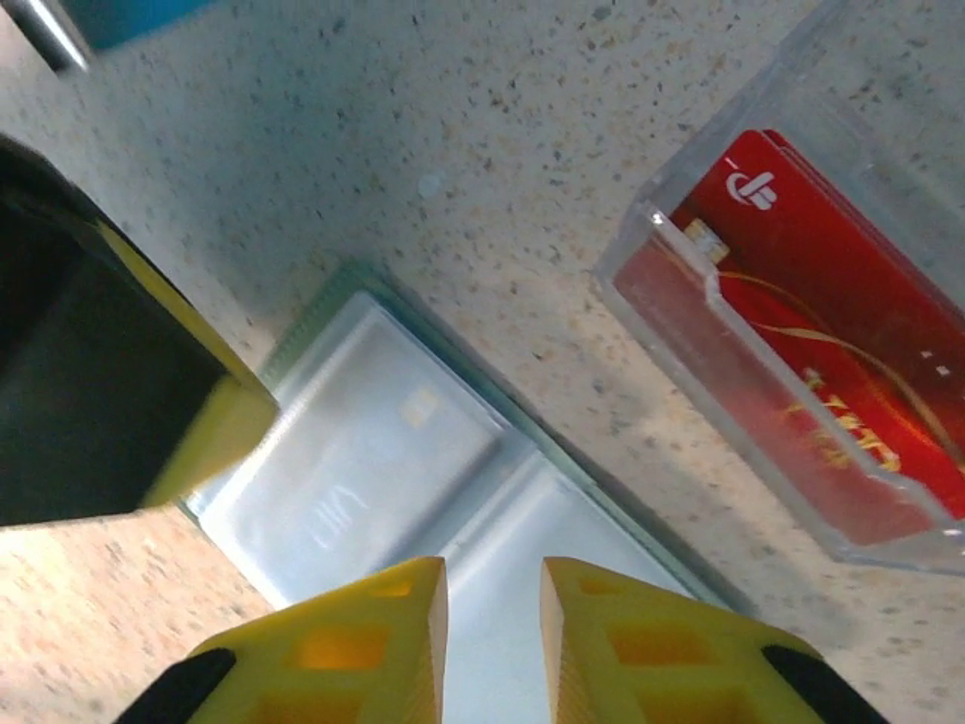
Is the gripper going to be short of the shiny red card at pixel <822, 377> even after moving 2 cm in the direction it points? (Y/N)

Y.

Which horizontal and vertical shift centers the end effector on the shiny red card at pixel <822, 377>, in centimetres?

right by 7.4 and up by 1.2

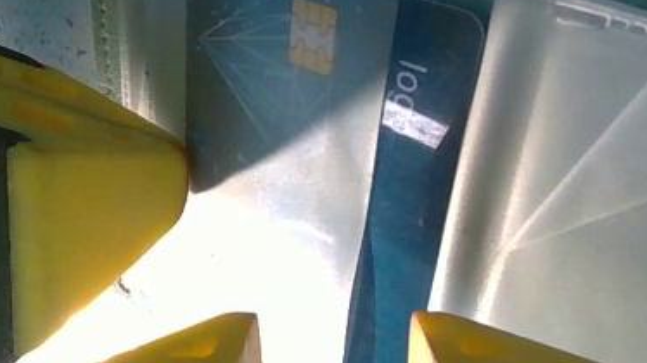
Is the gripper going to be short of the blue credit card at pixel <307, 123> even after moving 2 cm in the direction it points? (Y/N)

Y.

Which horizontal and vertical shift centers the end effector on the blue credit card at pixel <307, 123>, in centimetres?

left by 0.4 and up by 1.8

